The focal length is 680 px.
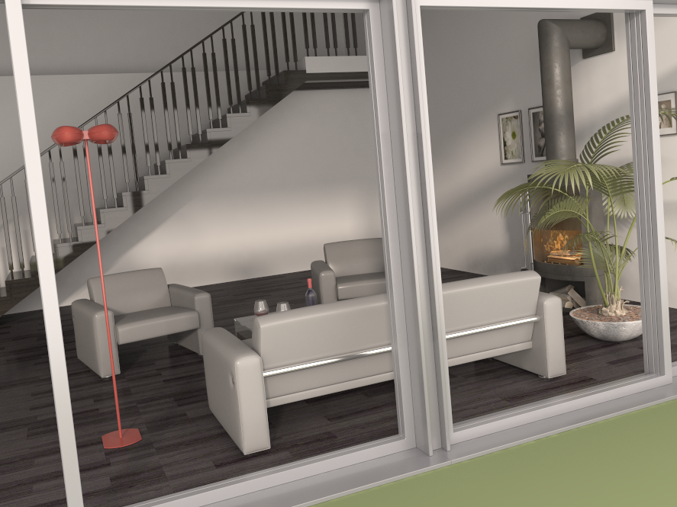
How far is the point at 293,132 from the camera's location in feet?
32.8

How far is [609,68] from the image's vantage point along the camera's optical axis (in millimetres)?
6106

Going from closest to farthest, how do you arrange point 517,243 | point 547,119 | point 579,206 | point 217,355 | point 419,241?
point 419,241 → point 217,355 → point 579,206 → point 547,119 → point 517,243

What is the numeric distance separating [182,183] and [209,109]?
1.36 m

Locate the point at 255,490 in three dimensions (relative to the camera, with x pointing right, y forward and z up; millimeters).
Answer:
(-374, 3089, -1065)

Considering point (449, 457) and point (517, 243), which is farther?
point (517, 243)

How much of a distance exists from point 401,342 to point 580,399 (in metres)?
1.13

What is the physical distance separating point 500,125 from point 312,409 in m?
4.71

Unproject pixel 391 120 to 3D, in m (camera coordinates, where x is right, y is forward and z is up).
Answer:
(0.25, 3.20, 0.64)

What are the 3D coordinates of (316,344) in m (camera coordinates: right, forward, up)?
(-0.12, 3.64, -0.48)

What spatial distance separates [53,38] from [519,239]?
703cm

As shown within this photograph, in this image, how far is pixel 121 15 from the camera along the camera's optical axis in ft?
32.4

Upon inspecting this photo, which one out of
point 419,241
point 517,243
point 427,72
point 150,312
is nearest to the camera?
point 419,241

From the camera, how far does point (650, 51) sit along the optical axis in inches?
147

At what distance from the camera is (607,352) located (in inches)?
187

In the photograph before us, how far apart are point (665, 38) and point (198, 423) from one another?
4.74 metres

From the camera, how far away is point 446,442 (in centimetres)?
332

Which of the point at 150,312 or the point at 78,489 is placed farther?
the point at 150,312

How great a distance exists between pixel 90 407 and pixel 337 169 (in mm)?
6392

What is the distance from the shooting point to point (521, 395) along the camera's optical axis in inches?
160

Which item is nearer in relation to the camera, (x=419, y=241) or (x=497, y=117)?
(x=419, y=241)

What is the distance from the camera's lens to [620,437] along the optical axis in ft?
11.0

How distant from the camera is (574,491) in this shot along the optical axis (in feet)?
9.40
